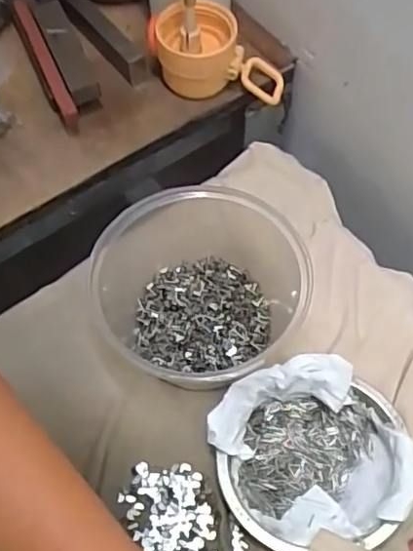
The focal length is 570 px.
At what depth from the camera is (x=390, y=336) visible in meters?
0.427

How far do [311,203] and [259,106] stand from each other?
4.22 inches

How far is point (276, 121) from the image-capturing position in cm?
57.5

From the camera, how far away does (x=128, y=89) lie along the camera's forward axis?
514 millimetres

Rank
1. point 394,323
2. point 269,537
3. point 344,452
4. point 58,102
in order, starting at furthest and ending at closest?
point 58,102
point 394,323
point 344,452
point 269,537

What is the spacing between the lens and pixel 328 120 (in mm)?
540

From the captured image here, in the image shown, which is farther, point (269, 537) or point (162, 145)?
point (162, 145)

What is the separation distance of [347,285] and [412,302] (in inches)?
2.08

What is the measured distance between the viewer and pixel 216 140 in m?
0.564

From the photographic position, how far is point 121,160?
0.479 meters

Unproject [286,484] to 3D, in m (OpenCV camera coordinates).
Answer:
(0.054, 0.139, 0.370)

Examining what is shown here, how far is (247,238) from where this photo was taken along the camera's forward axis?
44.9 cm

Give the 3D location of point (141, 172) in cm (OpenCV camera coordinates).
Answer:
(-6.0, -9.4, 54.2)

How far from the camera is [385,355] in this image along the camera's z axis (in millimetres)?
417

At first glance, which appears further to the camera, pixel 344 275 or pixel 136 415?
pixel 344 275

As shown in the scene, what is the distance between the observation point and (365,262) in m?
0.478

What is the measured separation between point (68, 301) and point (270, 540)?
22.7 cm

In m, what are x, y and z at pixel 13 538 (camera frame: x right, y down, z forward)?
(-0.093, 0.126, 0.264)

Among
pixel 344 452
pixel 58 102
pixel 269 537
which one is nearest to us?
pixel 269 537

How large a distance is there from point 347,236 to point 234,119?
0.150 meters

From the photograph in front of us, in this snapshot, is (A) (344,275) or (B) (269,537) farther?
(A) (344,275)

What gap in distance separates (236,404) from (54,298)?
166 mm

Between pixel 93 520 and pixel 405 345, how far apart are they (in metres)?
0.261
